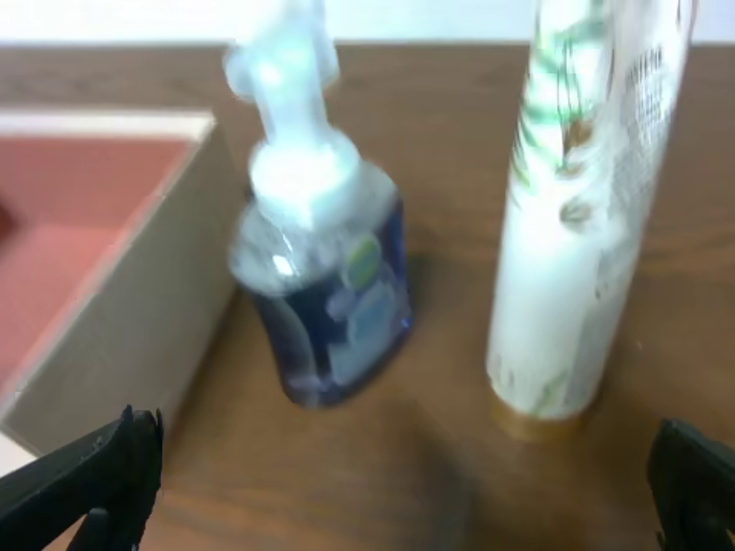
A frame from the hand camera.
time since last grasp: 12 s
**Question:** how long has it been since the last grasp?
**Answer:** 12 s

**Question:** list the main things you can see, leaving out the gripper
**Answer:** a pump bottle, a tall white cylinder, an open box

**Question:** By what amount is the point at <22, 176> deeper than the point at <101, 412>, in millimetres? Roughly is fine. Digits only.
**Answer:** 144

**Question:** checking depth order, the point at <37, 305> or the point at <617, 286> nearer the camera?
**Answer:** point at <617, 286>

**Question:** From where this photo was taken, how far away is the blue pump bottle near <323, 260>, in millimetres? Roughly is fine. Digits only.
**Answer:** 190

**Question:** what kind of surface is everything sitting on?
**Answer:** a brown, wood-look surface

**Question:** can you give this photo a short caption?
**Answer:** pump bottle and tall white container on a table

